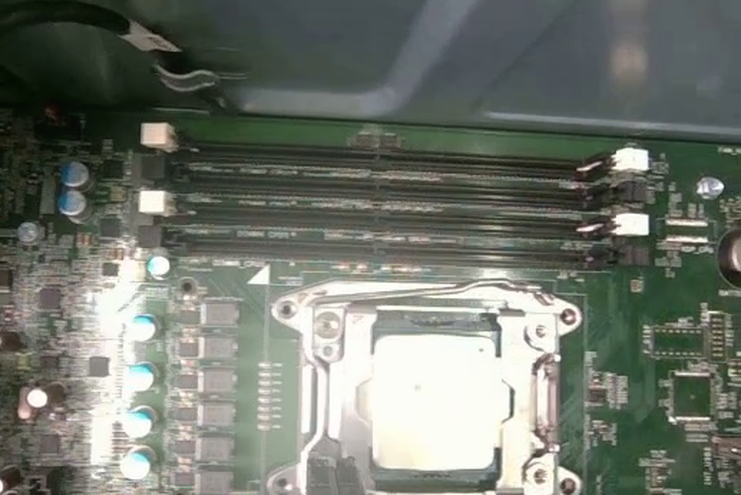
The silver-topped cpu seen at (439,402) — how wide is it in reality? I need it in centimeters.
4.7
